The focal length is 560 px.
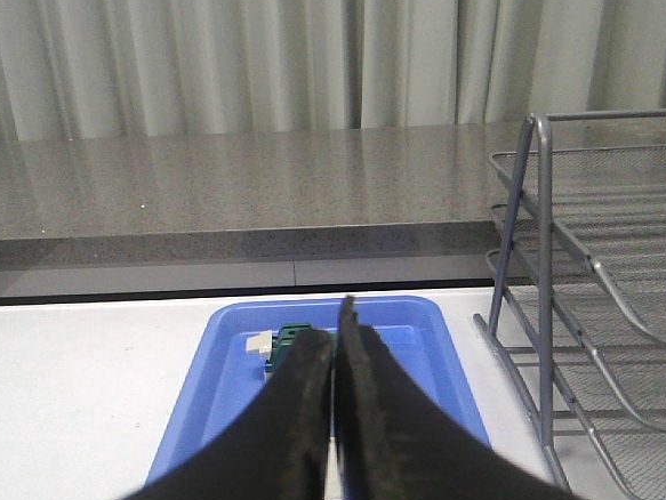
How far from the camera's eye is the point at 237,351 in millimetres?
621

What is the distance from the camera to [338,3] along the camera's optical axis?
1109mm

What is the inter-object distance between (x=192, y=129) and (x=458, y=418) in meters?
0.97

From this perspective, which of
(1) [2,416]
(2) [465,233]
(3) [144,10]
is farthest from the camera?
(3) [144,10]

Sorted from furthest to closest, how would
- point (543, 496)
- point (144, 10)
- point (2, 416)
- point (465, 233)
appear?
point (144, 10), point (465, 233), point (2, 416), point (543, 496)

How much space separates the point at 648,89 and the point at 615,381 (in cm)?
107.4

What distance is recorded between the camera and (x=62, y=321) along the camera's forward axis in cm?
70.3

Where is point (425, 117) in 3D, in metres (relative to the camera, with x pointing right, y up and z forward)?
(0.202, 0.290, 1.216)

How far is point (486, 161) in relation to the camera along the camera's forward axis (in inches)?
37.54

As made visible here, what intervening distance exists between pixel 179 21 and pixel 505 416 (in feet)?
3.33

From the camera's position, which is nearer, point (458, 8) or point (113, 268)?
point (113, 268)

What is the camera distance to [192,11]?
113.1cm

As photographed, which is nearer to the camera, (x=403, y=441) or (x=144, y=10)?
(x=403, y=441)

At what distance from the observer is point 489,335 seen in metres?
0.61

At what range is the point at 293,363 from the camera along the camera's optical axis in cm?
10.3

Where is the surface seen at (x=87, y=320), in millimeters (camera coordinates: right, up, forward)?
(-305, -87, 704)

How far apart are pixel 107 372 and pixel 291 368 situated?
563 mm

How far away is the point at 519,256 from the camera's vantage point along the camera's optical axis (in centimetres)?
51.9

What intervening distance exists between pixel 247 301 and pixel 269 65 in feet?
2.21

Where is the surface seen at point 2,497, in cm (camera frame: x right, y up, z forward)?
(-26.4, -19.7, 45.5)

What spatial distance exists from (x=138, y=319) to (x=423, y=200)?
1.331 ft

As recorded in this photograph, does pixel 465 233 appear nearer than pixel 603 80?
Yes

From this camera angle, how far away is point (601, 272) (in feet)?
1.18
